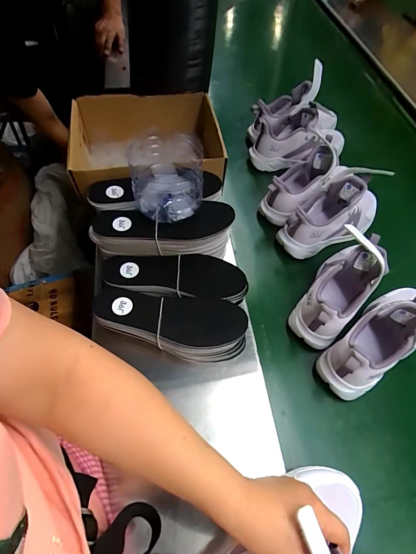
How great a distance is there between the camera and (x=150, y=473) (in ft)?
0.863

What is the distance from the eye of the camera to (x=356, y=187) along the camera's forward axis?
55.3 centimetres

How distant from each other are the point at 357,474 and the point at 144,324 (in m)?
0.337

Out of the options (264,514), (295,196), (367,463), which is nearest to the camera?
(264,514)

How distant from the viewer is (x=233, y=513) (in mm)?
253

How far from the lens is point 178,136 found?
687mm

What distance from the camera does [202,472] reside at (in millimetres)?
261

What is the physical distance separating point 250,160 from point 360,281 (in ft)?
1.210

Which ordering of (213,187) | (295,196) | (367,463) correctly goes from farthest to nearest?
(295,196) → (213,187) → (367,463)

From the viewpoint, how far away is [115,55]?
87.5cm

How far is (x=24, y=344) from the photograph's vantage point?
22.1cm

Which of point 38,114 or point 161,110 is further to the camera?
point 38,114

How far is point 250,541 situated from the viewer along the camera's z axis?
0.817 feet

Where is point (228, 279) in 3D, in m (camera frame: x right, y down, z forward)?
(0.030, 0.004, 0.472)

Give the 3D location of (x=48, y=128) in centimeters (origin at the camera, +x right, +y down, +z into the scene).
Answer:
(-51.3, -47.8, 103.3)

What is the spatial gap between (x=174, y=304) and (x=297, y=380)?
0.218 meters

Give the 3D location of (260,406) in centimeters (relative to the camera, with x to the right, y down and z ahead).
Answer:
(7.4, 18.2, 45.5)

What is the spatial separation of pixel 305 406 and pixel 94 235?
397mm

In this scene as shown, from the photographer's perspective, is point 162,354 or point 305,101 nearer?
point 162,354

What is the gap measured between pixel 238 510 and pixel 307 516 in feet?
0.176

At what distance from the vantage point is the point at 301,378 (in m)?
0.485

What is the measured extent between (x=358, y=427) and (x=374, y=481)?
0.209ft

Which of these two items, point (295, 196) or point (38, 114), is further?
point (38, 114)
